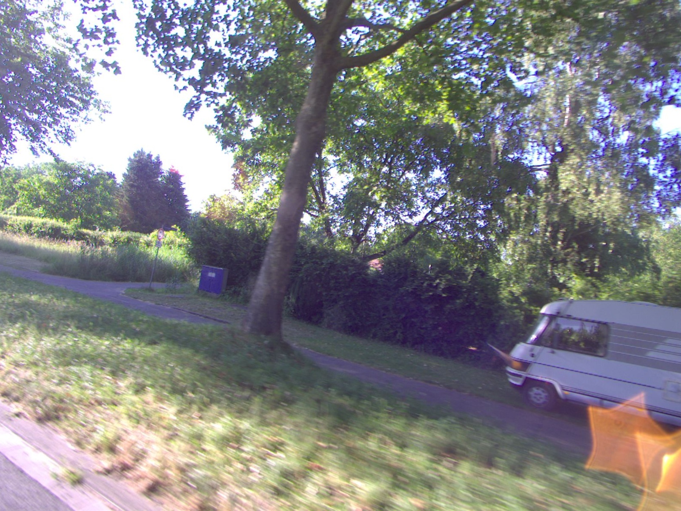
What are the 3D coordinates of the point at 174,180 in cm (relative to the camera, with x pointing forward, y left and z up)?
(6913, 2724, 1175)

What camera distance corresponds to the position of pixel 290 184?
23.8ft

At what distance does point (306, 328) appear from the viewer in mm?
15709

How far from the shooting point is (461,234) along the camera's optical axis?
83.8 feet

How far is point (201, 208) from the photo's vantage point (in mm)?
21738

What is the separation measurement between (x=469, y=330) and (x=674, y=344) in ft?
21.2

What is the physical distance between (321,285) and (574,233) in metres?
9.41

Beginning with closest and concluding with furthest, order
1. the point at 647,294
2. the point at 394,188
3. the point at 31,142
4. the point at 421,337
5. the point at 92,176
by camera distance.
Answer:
the point at 647,294 < the point at 421,337 < the point at 394,188 < the point at 31,142 < the point at 92,176

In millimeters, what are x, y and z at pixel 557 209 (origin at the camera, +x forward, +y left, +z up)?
(11801, -6078, 1239)

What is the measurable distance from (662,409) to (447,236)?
670 inches

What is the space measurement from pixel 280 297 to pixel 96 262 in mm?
21076

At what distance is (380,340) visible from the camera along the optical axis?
16.3m

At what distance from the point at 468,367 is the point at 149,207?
212 ft

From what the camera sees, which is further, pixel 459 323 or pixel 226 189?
pixel 226 189

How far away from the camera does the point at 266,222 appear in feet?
74.6

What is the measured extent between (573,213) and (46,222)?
45.7 m

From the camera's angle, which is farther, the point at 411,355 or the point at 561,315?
the point at 411,355

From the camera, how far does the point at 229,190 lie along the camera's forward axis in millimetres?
25084

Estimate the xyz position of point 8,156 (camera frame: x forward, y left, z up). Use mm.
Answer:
(22788, 17960, 5120)

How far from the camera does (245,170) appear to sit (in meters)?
20.5

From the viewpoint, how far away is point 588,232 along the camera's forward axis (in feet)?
46.1

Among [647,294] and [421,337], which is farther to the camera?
[421,337]

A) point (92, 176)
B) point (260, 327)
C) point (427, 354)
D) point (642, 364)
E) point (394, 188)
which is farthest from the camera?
point (92, 176)
